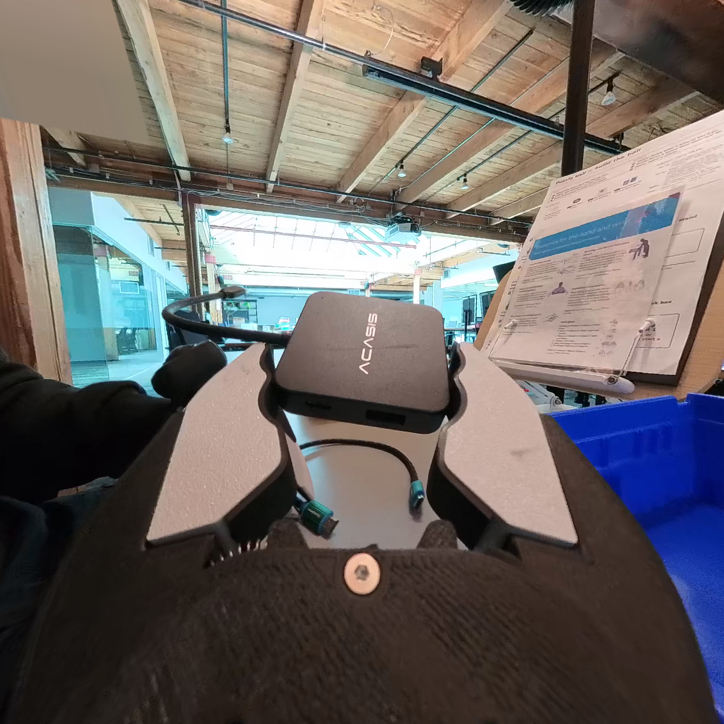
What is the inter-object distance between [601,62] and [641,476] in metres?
4.184

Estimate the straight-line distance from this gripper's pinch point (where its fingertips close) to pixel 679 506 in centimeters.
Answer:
35.9

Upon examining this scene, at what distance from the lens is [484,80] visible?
123.30 inches

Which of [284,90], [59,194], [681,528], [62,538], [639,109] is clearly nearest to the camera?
[681,528]

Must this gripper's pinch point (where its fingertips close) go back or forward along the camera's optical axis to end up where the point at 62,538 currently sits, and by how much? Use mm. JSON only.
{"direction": "forward", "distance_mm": 166}

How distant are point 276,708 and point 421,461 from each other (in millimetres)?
372

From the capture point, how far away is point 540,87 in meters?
3.229

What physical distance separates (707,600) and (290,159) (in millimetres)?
5552

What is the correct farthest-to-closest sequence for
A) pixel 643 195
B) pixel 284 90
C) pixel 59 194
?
pixel 59 194 > pixel 284 90 > pixel 643 195

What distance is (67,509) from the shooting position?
347mm

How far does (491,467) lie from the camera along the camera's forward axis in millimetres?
72

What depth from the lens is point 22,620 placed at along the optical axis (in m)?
0.229

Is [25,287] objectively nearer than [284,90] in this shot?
Yes

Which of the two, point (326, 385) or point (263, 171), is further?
point (263, 171)

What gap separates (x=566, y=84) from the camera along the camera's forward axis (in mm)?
3022

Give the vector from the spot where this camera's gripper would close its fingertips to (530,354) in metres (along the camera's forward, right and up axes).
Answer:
(0.349, 0.273, 0.004)

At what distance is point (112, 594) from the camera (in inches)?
1.99

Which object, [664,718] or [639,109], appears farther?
[639,109]

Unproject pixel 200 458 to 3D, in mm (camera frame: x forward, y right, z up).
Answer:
(74, -39, -23)

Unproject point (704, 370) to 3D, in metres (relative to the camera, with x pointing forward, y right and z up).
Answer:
(0.324, 0.366, -0.009)

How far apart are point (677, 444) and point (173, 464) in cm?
41.9

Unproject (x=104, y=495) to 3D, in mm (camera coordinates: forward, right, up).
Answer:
(378, -321, -166)

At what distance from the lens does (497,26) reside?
260.9 centimetres

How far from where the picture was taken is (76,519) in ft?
1.098

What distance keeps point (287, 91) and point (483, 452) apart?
4169 mm

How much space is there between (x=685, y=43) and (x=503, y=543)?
11.337 feet

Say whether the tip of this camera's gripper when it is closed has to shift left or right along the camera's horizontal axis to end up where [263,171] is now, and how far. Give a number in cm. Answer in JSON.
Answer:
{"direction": "left", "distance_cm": 158.2}
